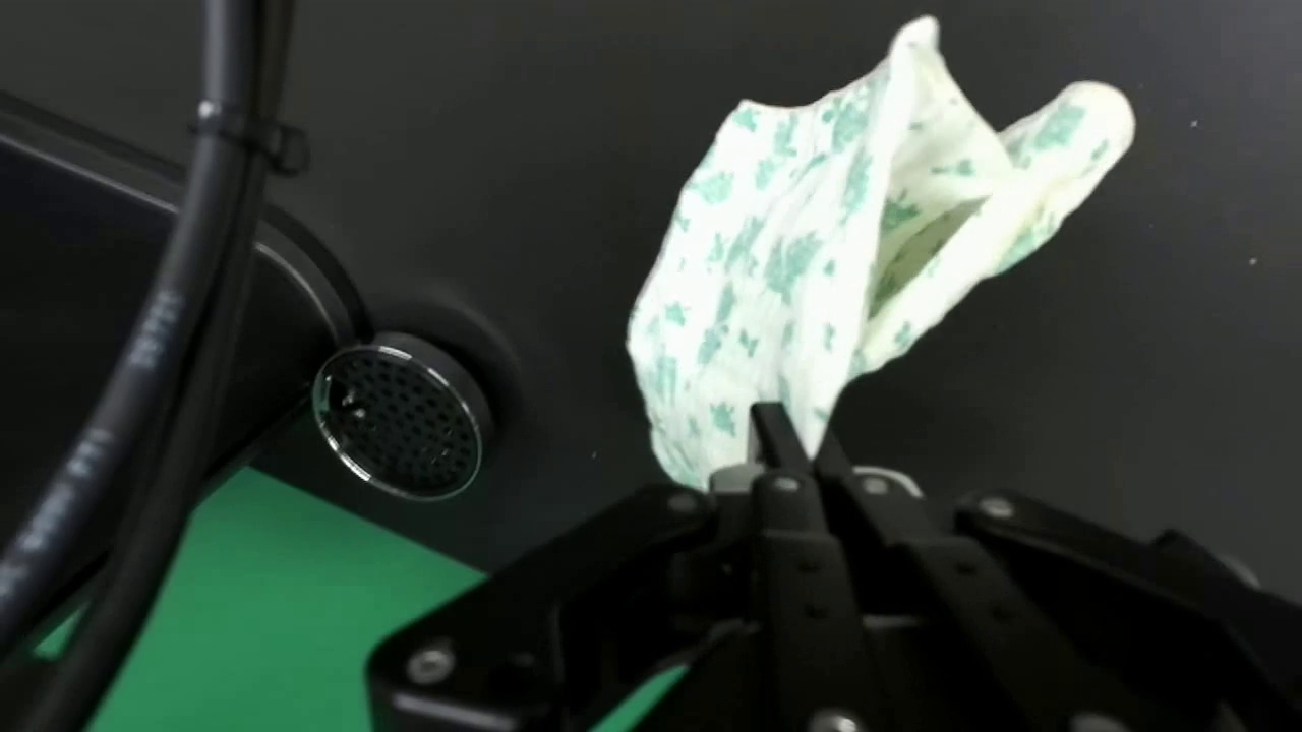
The span of the round grate from edge to edge is 0.09 m.
